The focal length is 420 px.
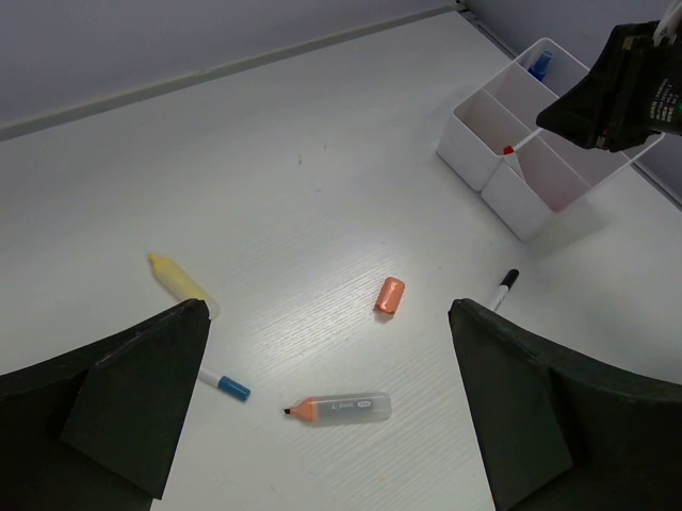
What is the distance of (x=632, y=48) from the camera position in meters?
0.32

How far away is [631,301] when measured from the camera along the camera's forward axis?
51.7cm

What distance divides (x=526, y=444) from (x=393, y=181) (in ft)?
1.61

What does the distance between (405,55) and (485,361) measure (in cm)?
68.6

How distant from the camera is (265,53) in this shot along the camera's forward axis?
26.05 inches

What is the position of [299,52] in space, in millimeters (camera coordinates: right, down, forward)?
(-70, -334, 663)

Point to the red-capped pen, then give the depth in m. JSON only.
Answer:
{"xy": [510, 148], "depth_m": 0.493}

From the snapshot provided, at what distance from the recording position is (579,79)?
520 mm

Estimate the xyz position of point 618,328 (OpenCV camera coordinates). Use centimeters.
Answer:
(32.9, 8.0, 49.5)

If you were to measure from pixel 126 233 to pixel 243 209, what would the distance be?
0.13 metres

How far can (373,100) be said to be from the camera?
62.7 cm

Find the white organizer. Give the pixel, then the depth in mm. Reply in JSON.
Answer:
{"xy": [464, 143], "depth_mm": 536}

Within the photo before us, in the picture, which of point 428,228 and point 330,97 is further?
point 330,97

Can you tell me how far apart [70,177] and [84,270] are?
0.432ft

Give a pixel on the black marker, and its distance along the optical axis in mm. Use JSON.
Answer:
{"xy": [503, 285], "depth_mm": 495}

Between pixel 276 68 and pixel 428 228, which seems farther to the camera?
pixel 276 68

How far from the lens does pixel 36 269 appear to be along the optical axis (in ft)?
1.41

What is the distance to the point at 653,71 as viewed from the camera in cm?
32.8

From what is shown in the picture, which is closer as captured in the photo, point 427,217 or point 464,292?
point 464,292

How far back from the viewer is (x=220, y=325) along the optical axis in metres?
0.43
